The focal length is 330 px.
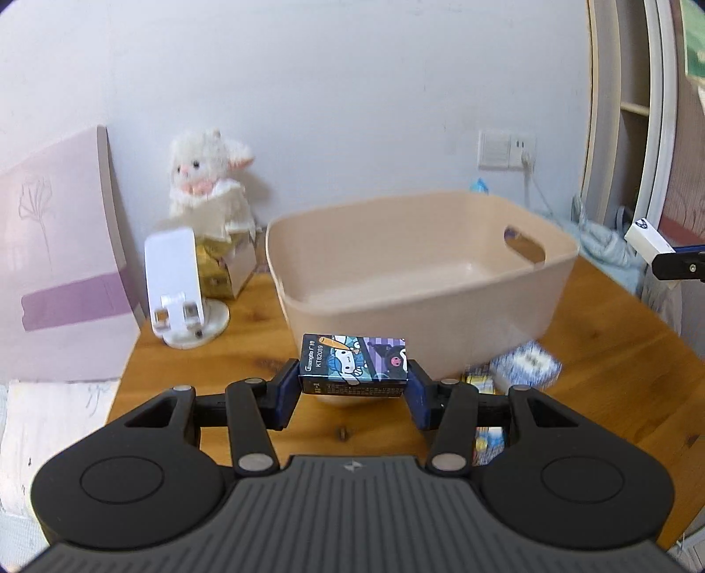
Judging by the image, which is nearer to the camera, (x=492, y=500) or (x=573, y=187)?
(x=492, y=500)

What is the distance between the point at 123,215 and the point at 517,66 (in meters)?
0.931

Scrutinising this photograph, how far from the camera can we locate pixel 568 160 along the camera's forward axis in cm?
71.1

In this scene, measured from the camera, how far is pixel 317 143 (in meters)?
0.588

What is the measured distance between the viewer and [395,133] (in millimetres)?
606

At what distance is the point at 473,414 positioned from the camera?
81 mm

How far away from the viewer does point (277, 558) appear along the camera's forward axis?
1.39 inches

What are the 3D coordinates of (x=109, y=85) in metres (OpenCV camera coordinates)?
(-0.475, -0.393, 0.412)

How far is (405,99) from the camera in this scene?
1.878 feet

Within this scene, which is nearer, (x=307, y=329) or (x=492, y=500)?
(x=492, y=500)

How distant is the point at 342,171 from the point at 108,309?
22.10 inches

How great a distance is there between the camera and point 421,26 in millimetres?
490

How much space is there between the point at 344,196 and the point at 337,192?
0.017m

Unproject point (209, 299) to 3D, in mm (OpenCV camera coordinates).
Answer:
(-202, 17, 429)

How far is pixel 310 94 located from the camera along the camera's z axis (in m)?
0.534

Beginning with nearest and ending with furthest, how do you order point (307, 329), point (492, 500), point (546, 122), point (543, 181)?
point (492, 500)
point (307, 329)
point (546, 122)
point (543, 181)

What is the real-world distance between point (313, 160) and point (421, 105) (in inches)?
9.84

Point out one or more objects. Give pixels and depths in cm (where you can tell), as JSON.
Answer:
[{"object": "plush lamb", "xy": [203, 176], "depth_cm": 47.1}, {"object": "white phone stand", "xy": [176, 291], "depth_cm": 32.8}, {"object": "beige bin", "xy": [423, 282]}, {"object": "cartoon-printed box", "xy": [353, 365], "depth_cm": 14.0}, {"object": "yellow packet", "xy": [476, 379]}, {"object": "wooden table", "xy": [617, 362], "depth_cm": 28.3}]
